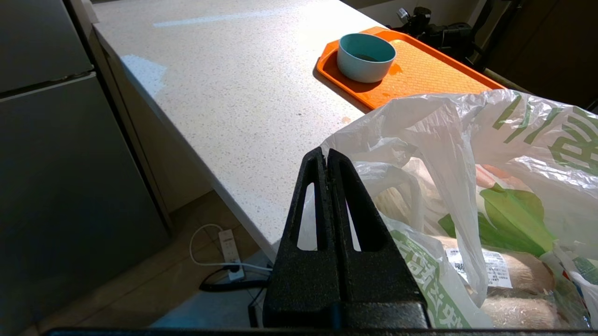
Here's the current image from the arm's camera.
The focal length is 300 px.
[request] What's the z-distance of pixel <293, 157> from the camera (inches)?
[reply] 14.1 inches.
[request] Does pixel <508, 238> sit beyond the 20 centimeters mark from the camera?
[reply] Yep.
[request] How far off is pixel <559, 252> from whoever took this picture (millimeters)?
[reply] 270 millimeters.
